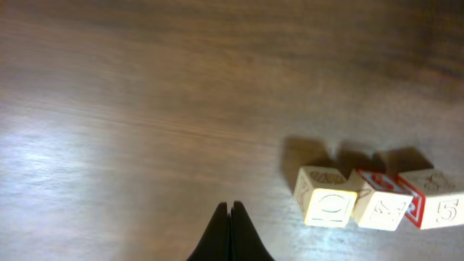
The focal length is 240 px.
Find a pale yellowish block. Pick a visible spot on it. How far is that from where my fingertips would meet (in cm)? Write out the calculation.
Where the fingertips would meet: at (229, 214), depth ≈ 9.5 cm
Pale yellowish block: at (324, 194), depth ≈ 15.4 cm
Forward = object depth - fingertip depth = 15.4 - 9.5 = 5.9 cm
Right of the fingertips ≈ 6.2 cm
Down from the fingertips ≈ 0.8 cm
Total distance = sqrt(forward^2 + right^2 + down^2) = sqrt(5.9^2 + 6.2^2 + 0.8^2) = 8.6 cm
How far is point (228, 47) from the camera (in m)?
0.149
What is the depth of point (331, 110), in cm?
16.5
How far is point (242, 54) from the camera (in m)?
0.150
